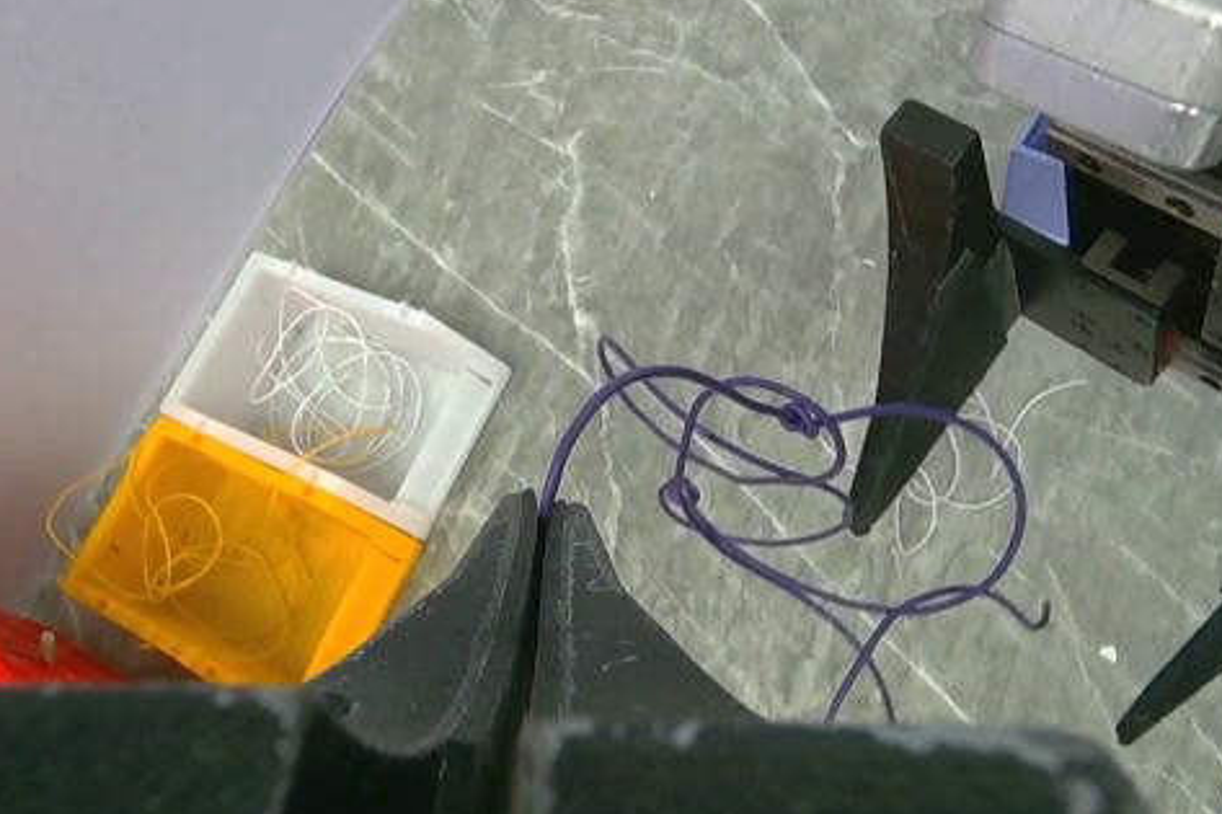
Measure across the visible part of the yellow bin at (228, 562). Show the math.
Real span ≈ 11.9 cm
Opposite edges: (189, 667), (289, 477)
Apparent span = √((289 − 189)² + (667 − 477)²) = 215 px
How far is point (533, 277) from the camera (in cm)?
69.3
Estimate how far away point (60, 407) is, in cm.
67.5
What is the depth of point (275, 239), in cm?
76.0
